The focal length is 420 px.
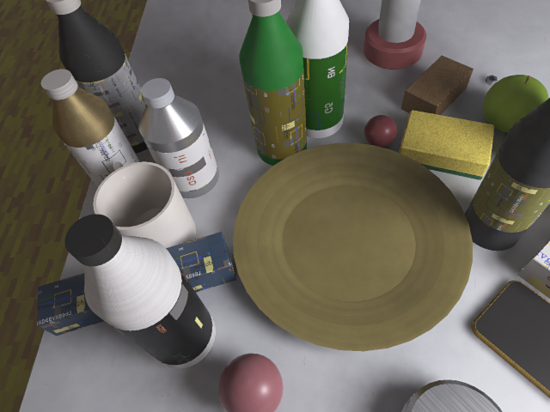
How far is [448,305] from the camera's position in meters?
0.401

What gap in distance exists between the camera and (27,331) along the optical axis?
1.102 meters

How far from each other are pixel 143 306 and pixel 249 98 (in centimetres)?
26.1

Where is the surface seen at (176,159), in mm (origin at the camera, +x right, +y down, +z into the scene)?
(-107, -51, 460)

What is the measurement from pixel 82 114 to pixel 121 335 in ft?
0.757

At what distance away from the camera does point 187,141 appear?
0.446m

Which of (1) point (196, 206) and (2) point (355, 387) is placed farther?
(1) point (196, 206)

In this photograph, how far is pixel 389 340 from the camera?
39.0 centimetres

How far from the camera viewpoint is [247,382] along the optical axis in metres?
0.345

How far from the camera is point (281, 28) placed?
0.399 metres

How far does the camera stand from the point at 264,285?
17.12 inches

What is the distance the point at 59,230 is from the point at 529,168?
1.267m

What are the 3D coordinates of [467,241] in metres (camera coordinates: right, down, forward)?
(0.200, 0.037, 0.436)

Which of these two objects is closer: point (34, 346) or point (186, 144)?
point (186, 144)

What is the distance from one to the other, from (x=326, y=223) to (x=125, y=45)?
5.235ft

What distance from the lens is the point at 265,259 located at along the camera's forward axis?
45.6 centimetres

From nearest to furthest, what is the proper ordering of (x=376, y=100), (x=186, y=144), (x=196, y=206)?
1. (x=186, y=144)
2. (x=196, y=206)
3. (x=376, y=100)
